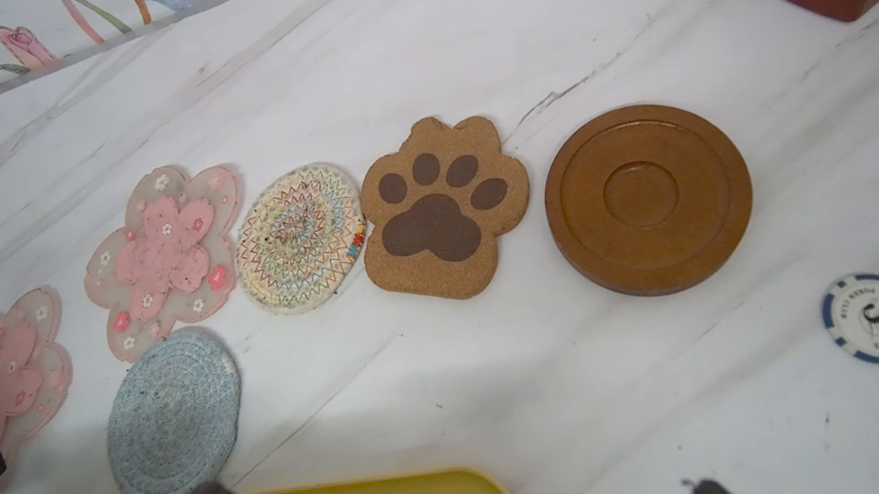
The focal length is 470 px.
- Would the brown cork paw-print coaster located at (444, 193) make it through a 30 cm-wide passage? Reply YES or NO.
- YES.
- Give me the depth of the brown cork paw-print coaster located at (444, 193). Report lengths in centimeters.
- 30.9 cm.
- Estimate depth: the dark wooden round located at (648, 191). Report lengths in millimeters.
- 267 mm.
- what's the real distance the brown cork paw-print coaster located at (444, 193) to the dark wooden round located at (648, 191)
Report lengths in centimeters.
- 12.5 cm.
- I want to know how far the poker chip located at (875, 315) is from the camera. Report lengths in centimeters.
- 22.0 cm.
